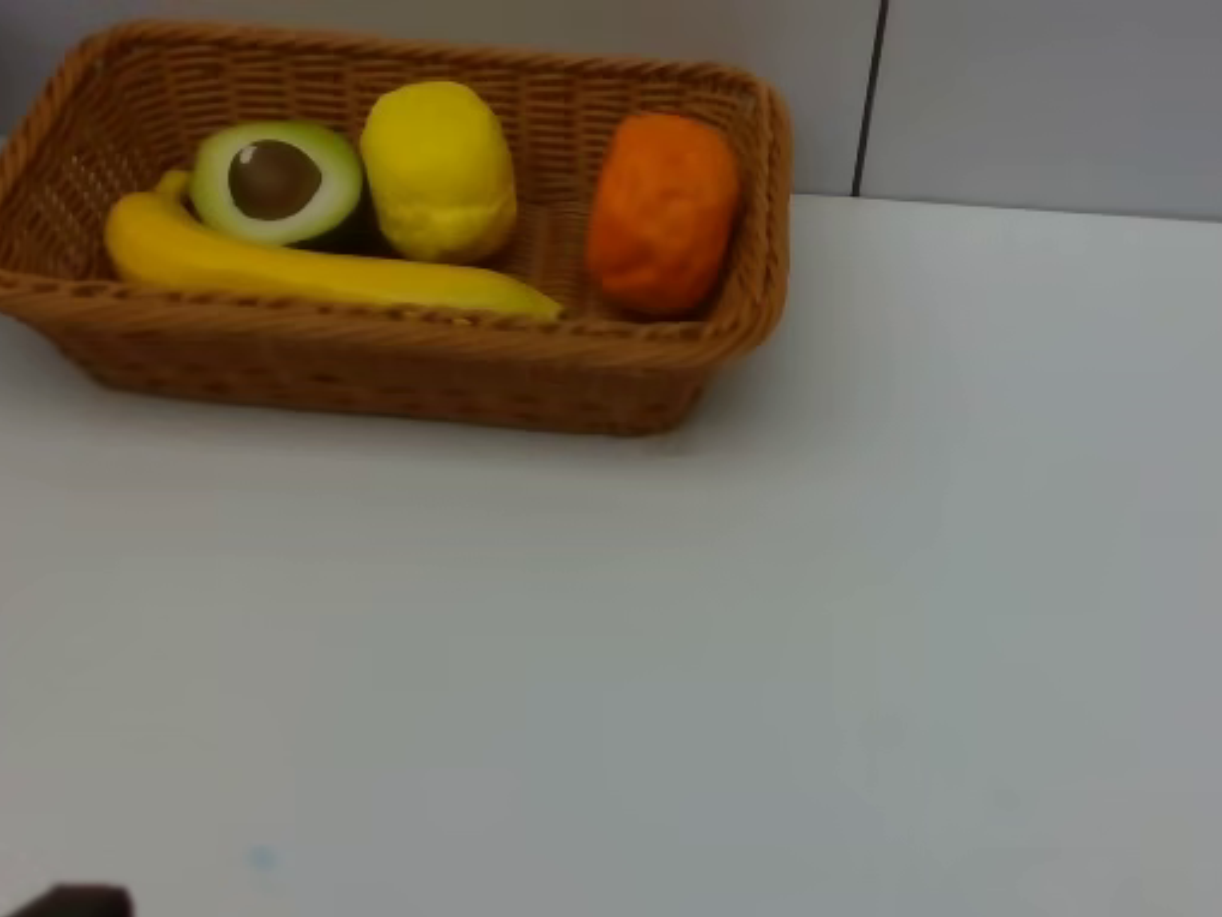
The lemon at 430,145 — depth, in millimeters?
Roughly 551 millimeters

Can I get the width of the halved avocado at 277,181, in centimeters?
Roughly 7.0 centimeters

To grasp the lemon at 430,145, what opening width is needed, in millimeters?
Roughly 55 millimeters

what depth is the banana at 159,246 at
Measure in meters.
Roughly 0.543 meters

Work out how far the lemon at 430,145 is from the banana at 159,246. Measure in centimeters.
Roughly 10.7 centimeters

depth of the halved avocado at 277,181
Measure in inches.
Roughly 22.0 inches

